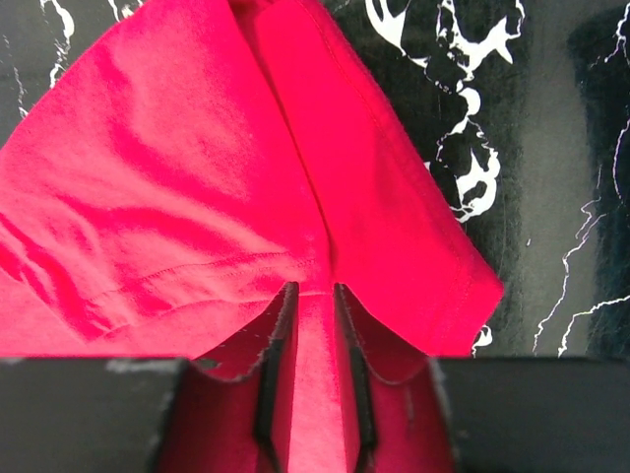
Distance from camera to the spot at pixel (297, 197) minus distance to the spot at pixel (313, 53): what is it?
Approx. 2.5 cm
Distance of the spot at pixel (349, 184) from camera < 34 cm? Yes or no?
Yes
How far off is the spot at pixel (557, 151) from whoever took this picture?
Approx. 14.4 cm
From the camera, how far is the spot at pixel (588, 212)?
Approx. 15.2 cm
